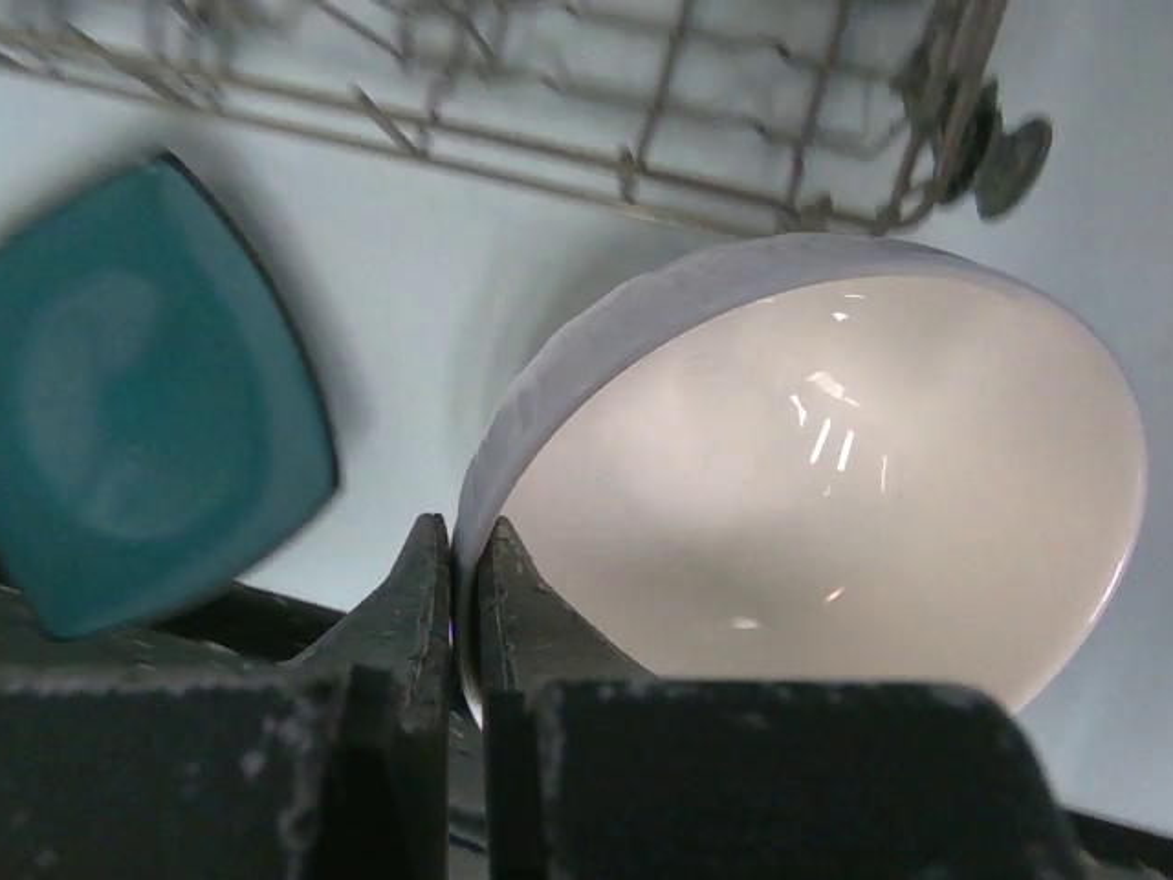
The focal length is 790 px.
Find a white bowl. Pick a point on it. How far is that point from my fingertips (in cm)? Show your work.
Where the fingertips would meet: pixel (466, 536), depth ≈ 14.9 cm
White bowl: pixel (811, 462), depth ≈ 17.7 cm
Ahead = object depth - fingertip depth = 17.7 - 14.9 = 2.8 cm
Right of the fingertips ≈ 7.7 cm
Down from the fingertips ≈ -1.3 cm
Straight-line distance = √(ahead² + right² + down²) = √(2.8² + 7.7² + (-1.3)²) = 8.3 cm
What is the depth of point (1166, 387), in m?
0.290
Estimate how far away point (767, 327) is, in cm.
15.8
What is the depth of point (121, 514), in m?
0.360
